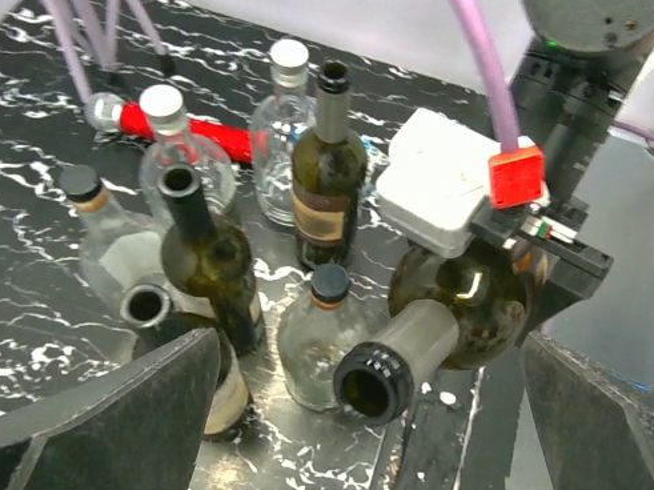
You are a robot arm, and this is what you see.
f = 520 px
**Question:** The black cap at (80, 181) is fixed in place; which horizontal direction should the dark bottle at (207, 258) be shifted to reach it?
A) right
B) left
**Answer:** B

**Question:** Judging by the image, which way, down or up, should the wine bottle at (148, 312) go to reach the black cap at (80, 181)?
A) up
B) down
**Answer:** A

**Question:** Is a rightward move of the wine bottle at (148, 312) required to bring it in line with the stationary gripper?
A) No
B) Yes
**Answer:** B

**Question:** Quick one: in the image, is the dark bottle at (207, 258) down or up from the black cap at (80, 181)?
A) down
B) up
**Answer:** A

